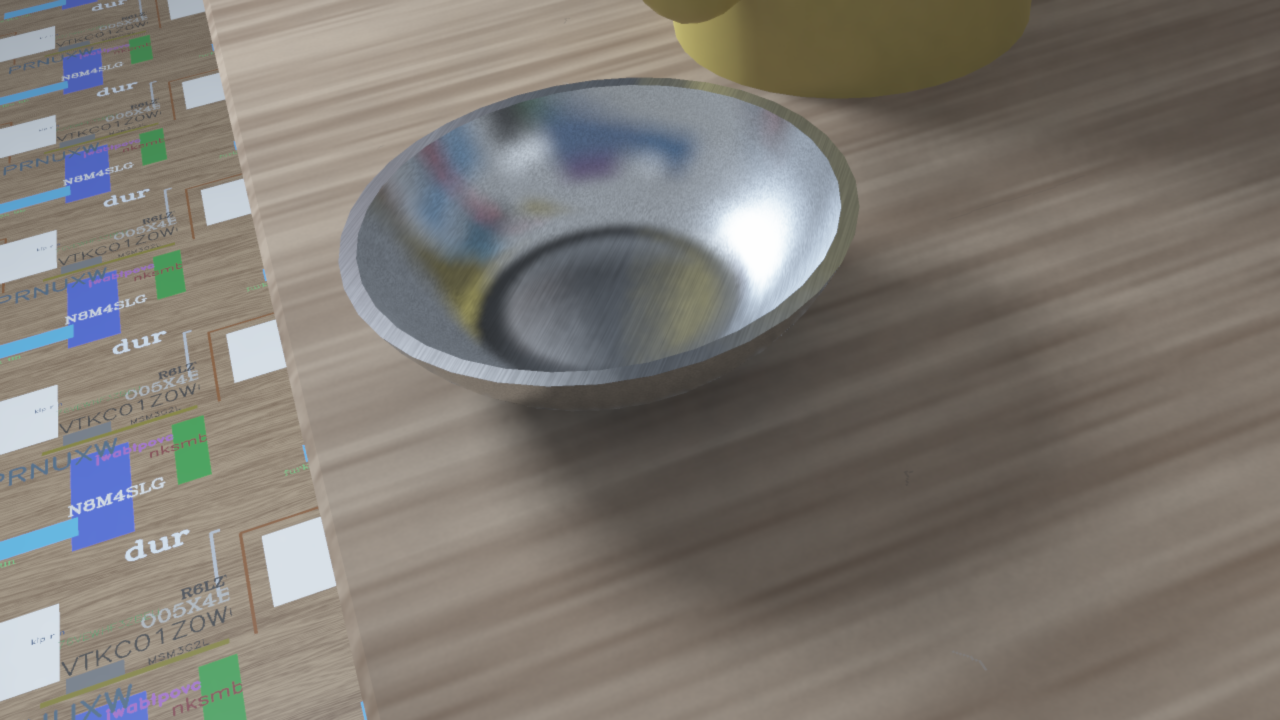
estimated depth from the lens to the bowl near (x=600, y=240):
0.24 m
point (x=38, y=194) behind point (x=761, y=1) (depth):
1.42 m
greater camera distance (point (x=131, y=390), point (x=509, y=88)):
point (x=131, y=390)
